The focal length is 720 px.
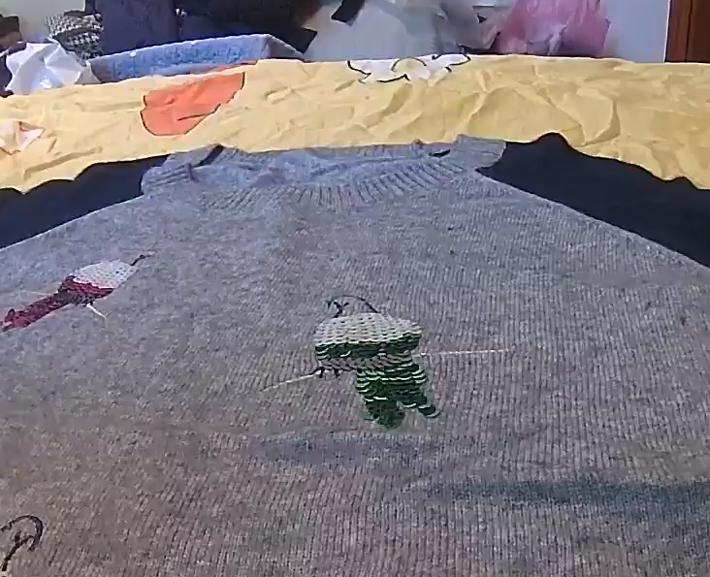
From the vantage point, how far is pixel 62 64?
833mm

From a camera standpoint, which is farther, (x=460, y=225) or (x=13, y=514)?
(x=460, y=225)

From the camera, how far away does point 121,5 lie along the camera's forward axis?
1.590 m

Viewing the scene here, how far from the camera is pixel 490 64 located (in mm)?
607

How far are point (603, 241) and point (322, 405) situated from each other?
14.4 centimetres

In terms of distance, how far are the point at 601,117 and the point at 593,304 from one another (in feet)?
0.848

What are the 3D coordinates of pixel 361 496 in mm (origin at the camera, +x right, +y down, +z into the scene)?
(1, 50, 169)

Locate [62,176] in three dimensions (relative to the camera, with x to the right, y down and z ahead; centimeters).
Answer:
(-20.1, -8.3, 46.5)

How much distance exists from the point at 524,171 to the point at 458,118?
0.386 feet

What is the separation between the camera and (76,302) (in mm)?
288

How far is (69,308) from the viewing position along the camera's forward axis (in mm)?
284

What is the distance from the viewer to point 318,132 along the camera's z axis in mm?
471

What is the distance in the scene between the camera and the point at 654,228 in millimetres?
284

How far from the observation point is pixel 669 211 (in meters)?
0.296

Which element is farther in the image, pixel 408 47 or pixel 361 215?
pixel 408 47

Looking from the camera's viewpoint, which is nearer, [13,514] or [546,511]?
[546,511]

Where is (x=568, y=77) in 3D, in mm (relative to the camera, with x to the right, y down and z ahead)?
(167, -180, 563)

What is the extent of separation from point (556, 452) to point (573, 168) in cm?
21.8

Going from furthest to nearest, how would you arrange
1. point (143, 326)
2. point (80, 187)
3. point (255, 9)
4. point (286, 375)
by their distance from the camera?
point (255, 9), point (80, 187), point (143, 326), point (286, 375)

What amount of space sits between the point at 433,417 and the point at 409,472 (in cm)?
2.3

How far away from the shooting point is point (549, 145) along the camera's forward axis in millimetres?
389

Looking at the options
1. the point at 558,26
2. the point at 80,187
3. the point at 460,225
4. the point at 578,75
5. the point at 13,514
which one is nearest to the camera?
the point at 13,514

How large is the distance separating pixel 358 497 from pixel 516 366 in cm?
6.9
